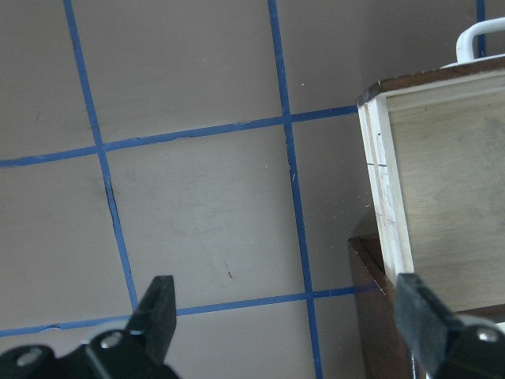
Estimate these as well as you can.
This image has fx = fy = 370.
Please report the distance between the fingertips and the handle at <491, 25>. around 0.281 meters
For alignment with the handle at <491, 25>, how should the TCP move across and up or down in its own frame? 0.173 meters right, then 0.139 meters up
